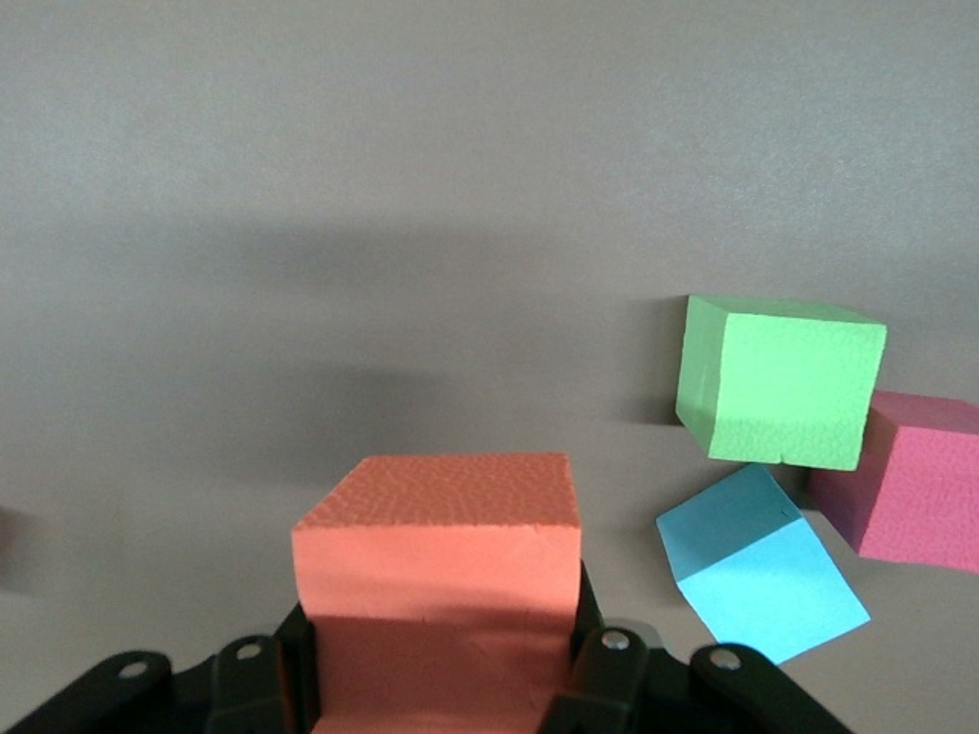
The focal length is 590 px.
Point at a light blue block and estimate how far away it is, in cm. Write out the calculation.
Position in the image: (759, 563)
Opposite edges: (696, 613), (816, 534)
Size in the image = sqrt((816 - 696)^2 + (613 - 534)^2) = 144 px
Physical size ≈ 6.2 cm
Distance from the camera = focal length * physical size / size in the image = 590 * 6.2 / 144 = 25.4 cm
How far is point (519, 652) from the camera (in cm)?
12.1
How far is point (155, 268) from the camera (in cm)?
30.8
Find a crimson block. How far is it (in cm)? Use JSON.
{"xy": [915, 480], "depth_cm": 23.2}
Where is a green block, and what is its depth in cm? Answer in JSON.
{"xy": [782, 379], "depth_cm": 22.9}
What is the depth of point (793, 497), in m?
0.30
